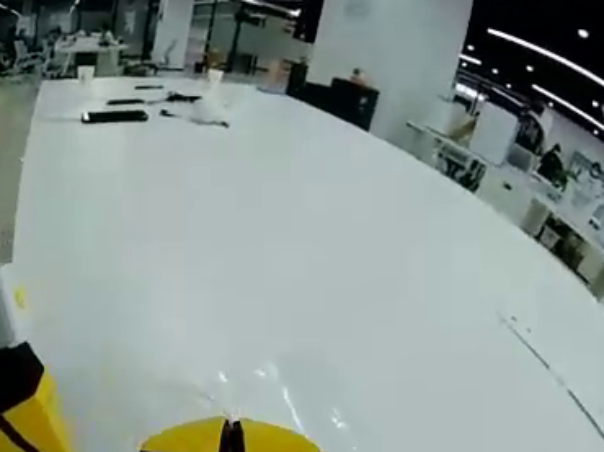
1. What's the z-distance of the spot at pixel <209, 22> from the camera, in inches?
195.4 in.
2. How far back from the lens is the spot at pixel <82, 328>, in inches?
9.1 in.
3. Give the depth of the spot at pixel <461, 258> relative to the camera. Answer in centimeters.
59.2 cm.
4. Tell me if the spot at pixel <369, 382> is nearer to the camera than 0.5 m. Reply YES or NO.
YES.
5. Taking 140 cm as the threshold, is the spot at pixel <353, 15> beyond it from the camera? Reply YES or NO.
YES.
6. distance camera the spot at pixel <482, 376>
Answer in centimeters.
33.6 cm.
